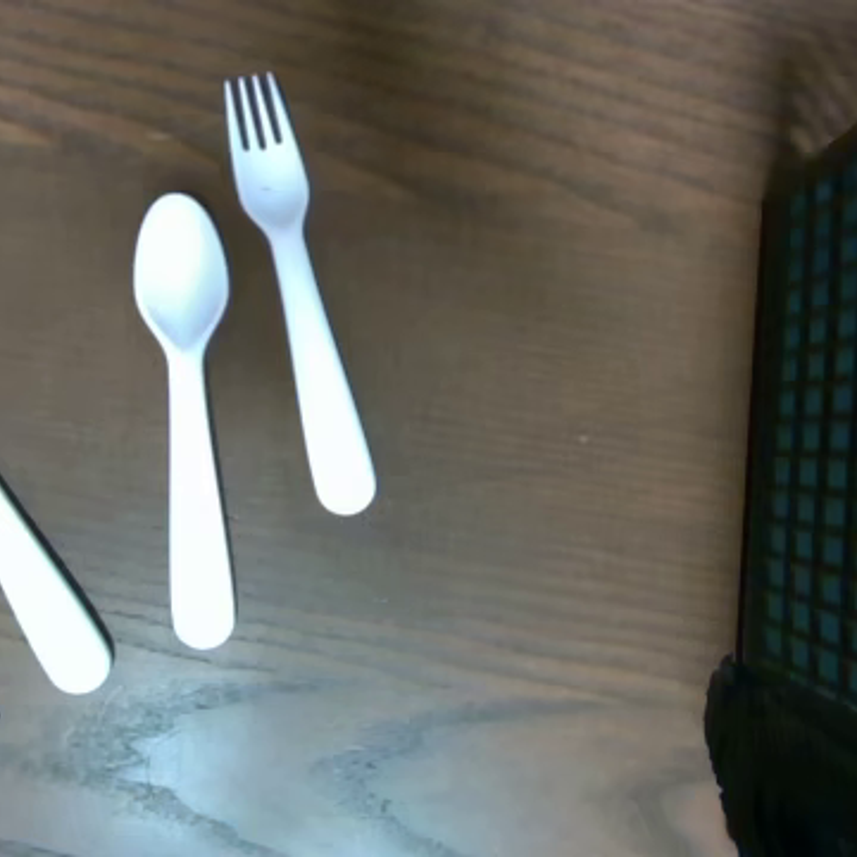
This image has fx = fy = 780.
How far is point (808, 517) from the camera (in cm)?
25.6
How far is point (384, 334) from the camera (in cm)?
28.8
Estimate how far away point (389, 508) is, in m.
0.287
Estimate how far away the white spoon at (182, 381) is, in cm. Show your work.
Actual size: about 16.1 cm
Edges: (179, 193), (188, 643)
Size in the image = sqrt((188 - 179)^2 + (643 - 193)^2) = 450 px
Depth = focal length * actual size / size in the image = 780 * 16.1 / 450 = 27.9 cm
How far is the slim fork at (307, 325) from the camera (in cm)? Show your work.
Actual size: about 16.5 cm
Edges: (246, 79), (354, 513)
Size in the image = sqrt((354 - 246)^2 + (513 - 79)^2) = 447 px
Depth = focal length * actual size / size in the image = 780 * 16.5 / 447 = 28.8 cm
